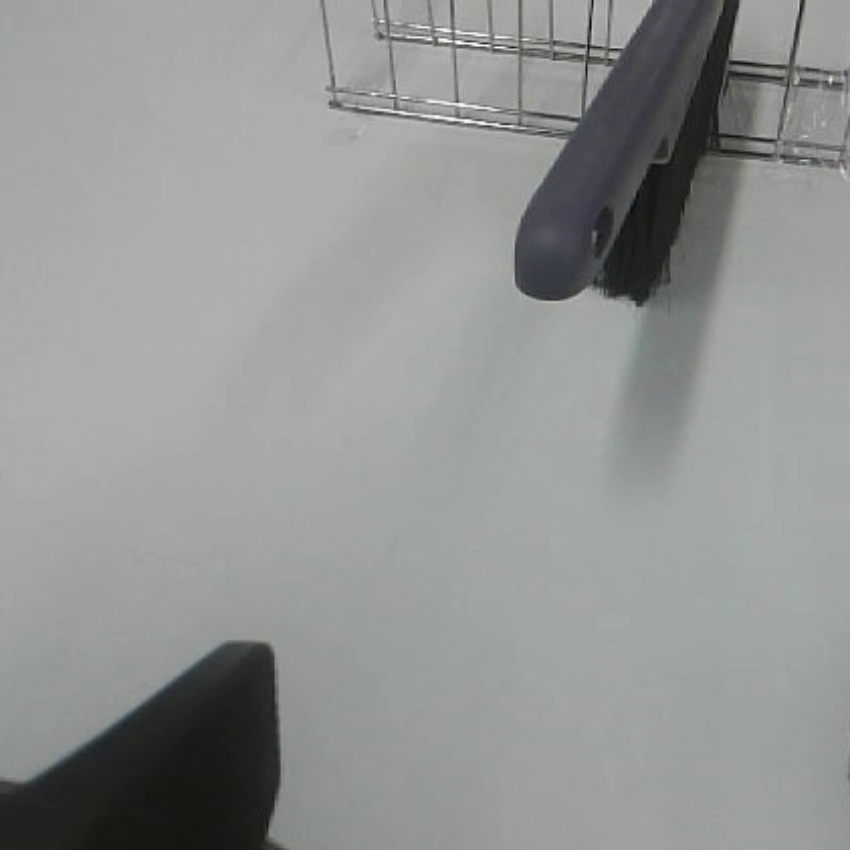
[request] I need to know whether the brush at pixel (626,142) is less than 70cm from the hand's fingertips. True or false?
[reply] true
